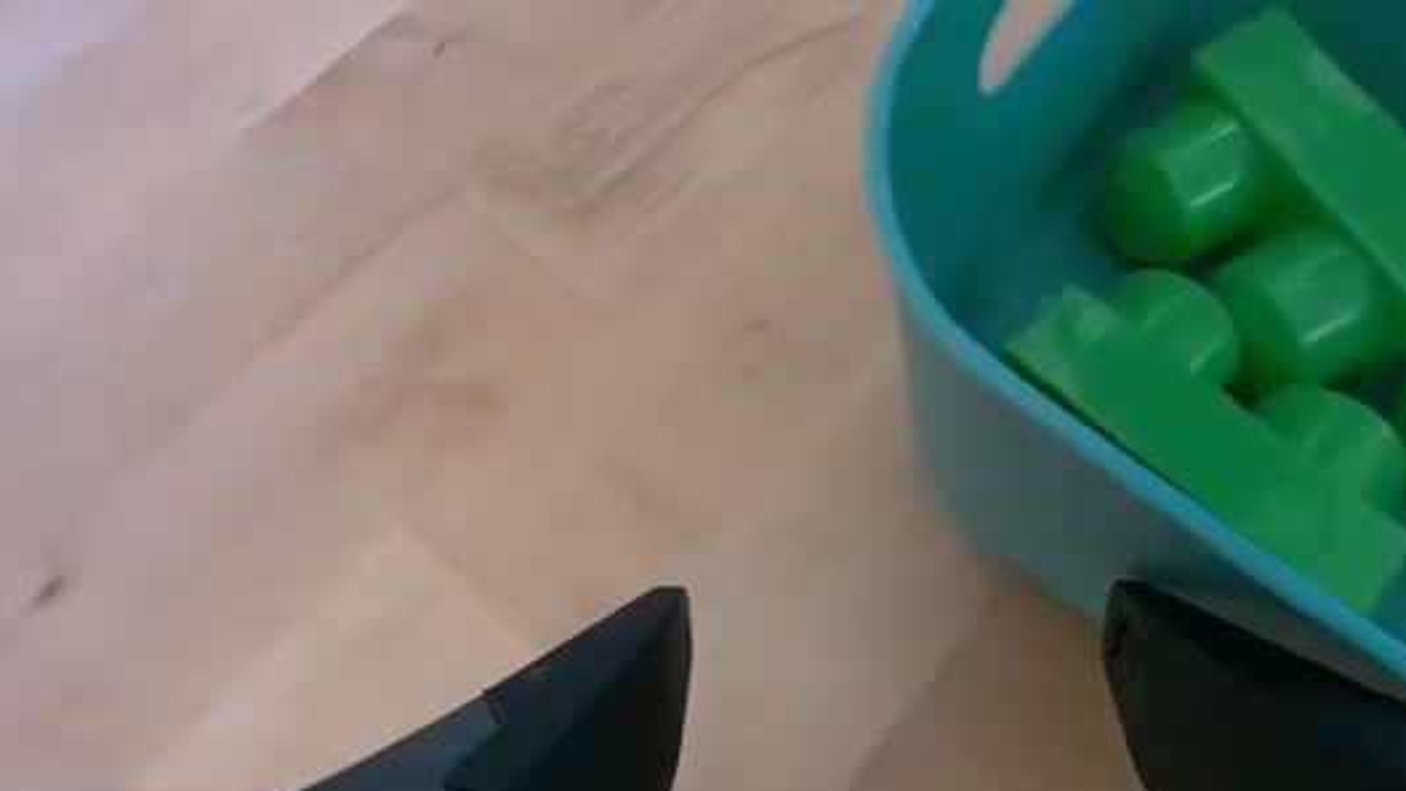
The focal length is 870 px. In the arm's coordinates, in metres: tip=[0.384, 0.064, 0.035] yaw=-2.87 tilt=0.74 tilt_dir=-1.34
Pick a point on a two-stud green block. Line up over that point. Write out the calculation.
Two-stud green block: pixel (1276, 163)
Where the gripper would land: (867, 691)
Error right in the image ~ 0.069 m
Error up in the image ~ 0.080 m
Image right, in the arm's axes = (cos(yaw), sin(yaw)) = (cos(-2.87), sin(-2.87)) = (-0.963, -0.268)
Image up, in the arm's axes = (-sin(yaw), cos(yaw)) = (0.268, -0.963)
Move = error right * image right + error up * image up = 0.069 * (-0.963, -0.268) + 0.080 * (0.268, -0.963) = (-0.045, -0.096) m
Goal = tip + move = (0.384, 0.064) + (-0.045, -0.096) = (0.339, -0.032) m
Length of the move = sqrt((-0.045)**2 + (-0.096)**2) = 0.106 m
Lined up before moving (within 0.02 m)? 0.106 >= 0.02, so no
